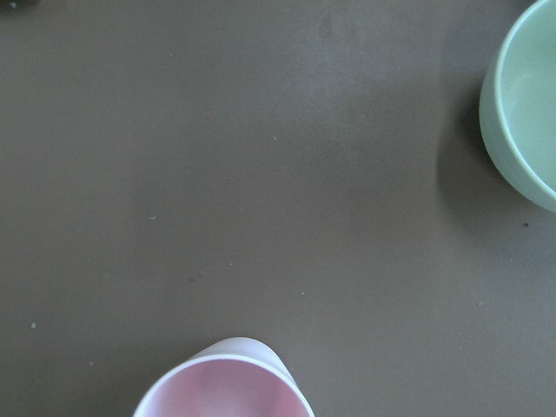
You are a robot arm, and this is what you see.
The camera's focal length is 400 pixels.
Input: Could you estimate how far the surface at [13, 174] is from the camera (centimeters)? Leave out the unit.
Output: 25.2
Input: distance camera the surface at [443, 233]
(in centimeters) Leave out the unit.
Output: 25.4
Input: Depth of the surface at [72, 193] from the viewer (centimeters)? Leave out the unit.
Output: 25.1
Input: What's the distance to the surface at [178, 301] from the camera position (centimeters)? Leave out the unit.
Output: 24.5
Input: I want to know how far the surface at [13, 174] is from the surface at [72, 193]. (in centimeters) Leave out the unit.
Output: 4.0
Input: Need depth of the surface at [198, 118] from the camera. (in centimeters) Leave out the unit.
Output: 25.9
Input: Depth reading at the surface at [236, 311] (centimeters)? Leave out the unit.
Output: 24.5
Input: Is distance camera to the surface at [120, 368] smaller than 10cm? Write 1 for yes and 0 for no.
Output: 0
